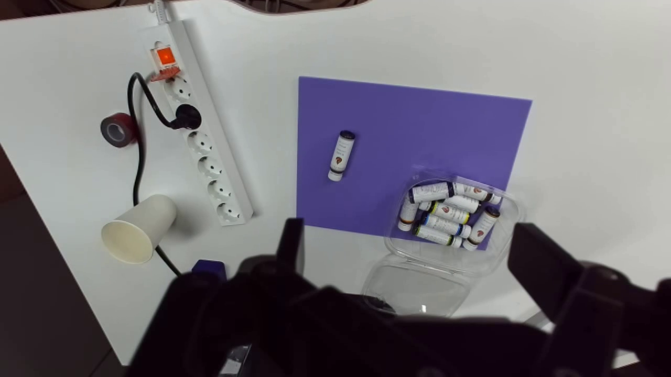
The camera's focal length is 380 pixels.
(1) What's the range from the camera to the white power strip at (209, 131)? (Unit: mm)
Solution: 578 mm
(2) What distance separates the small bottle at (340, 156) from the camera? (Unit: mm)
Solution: 580 mm
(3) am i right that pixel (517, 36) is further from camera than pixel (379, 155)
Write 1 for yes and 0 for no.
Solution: 0
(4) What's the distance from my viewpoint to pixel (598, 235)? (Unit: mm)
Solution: 610 mm
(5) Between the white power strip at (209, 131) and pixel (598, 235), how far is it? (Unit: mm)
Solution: 627 mm
